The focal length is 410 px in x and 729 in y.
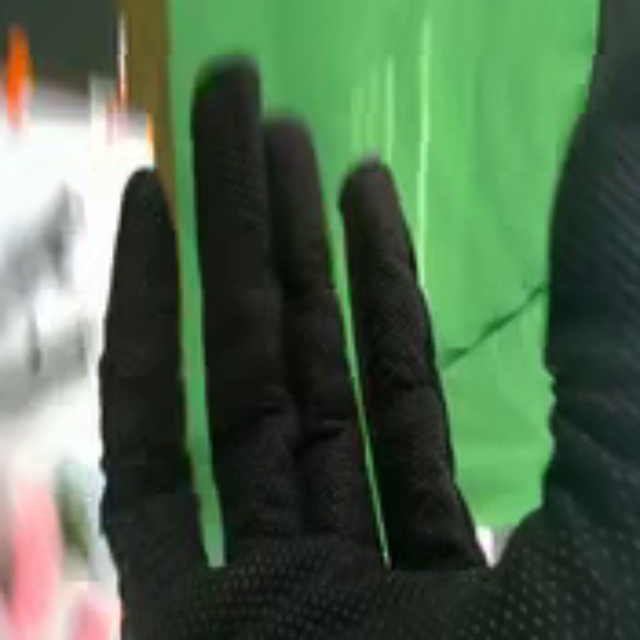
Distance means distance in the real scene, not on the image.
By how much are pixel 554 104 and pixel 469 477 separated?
74.2 centimetres

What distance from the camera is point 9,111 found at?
0.735ft

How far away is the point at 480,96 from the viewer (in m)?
1.329

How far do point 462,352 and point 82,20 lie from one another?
50.20 inches

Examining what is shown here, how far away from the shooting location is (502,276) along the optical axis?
4.499 ft

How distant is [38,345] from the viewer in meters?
0.242

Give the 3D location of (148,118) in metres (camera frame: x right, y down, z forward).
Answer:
(-0.169, -0.111, 0.410)

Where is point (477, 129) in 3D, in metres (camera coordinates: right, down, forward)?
(0.510, -0.346, 1.339)

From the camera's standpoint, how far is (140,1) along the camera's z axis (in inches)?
15.55

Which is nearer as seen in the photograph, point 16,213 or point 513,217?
point 16,213

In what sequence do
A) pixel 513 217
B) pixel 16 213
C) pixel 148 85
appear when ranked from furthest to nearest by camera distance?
pixel 513 217 → pixel 148 85 → pixel 16 213

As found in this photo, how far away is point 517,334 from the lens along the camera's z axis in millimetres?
1382

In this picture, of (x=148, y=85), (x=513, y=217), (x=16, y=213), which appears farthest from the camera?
(x=513, y=217)

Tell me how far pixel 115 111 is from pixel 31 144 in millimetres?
107

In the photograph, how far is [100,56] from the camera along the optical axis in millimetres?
318

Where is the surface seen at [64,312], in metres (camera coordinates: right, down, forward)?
(-0.164, -0.003, 0.266)

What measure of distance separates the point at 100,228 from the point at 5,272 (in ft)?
0.327

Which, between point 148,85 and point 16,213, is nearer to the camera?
point 16,213

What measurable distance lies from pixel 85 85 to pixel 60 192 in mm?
57

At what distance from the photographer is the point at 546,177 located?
1357mm

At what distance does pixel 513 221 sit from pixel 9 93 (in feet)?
4.599

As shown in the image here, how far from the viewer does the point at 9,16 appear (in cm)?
22.5
